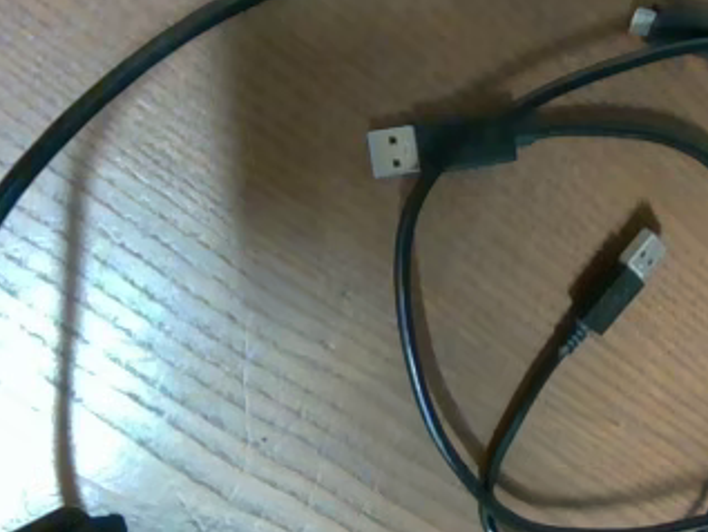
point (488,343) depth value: 214 mm
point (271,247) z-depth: 202 mm
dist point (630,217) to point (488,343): 58 mm
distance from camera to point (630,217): 212 mm
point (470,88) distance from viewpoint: 199 mm
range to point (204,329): 204 mm
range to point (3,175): 192 mm
